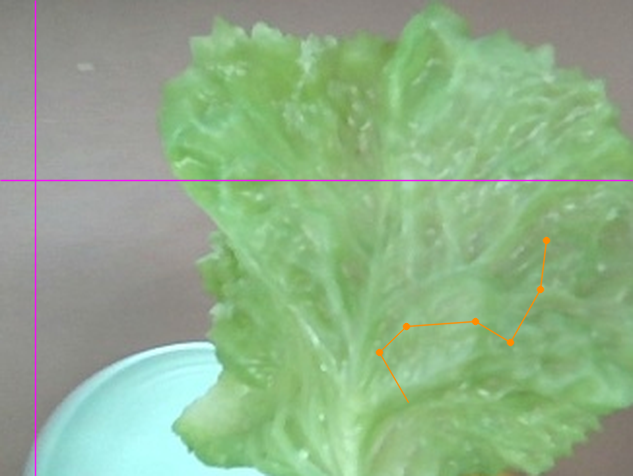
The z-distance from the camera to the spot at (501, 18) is 40.0 centimetres.
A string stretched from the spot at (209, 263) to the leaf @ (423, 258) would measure 4.6 centimetres.
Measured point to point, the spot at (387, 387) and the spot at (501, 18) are 30.3 centimetres apart.
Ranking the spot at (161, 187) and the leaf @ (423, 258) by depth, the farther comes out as the spot at (161, 187).
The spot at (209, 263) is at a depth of 16.4 centimetres.
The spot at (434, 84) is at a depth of 15.6 centimetres.
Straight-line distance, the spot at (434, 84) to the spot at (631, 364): 7.4 centimetres.
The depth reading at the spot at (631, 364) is 15.7 centimetres.
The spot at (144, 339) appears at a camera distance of 43.3 centimetres.
